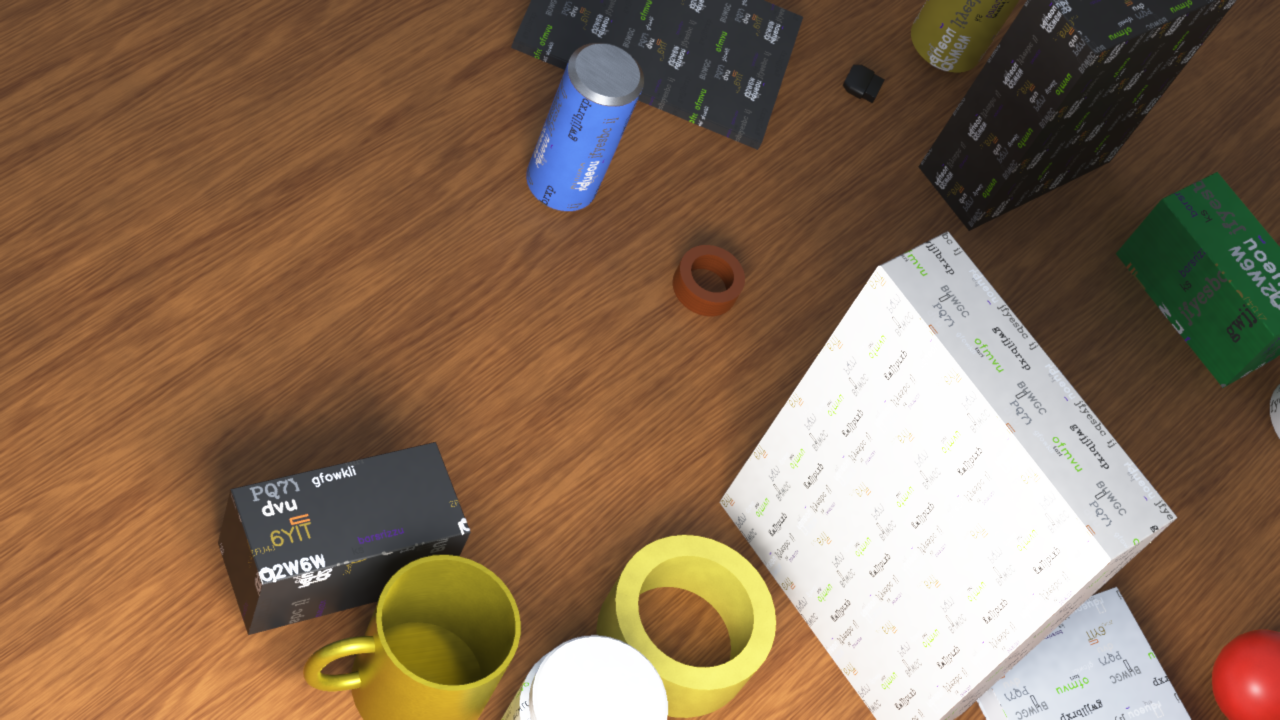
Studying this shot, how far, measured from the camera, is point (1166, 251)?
5.131ft

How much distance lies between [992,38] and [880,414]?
1.731 ft

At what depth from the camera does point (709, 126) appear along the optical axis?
1.560 metres

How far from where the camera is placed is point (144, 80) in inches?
56.95

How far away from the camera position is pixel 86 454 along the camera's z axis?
1.292 meters

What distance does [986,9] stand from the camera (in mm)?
1590

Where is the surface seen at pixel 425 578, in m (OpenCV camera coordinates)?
(-0.128, 0.130, 1.233)

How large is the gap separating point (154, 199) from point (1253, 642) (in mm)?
798

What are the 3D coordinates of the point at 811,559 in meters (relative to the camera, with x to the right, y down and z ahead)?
(0.110, 0.128, 1.333)

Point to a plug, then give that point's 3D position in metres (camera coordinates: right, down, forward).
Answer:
(863,83), at (0.174, -0.216, 1.616)

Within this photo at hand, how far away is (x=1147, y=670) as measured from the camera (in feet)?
4.575

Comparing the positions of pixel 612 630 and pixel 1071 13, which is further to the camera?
pixel 1071 13

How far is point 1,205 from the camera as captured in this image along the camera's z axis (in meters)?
1.365

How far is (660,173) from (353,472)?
39.5 centimetres

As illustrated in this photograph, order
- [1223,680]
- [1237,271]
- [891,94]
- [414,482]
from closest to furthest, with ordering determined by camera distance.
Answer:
[414,482], [1223,680], [1237,271], [891,94]

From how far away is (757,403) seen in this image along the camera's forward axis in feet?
4.752

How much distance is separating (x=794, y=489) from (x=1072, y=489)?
0.803 feet
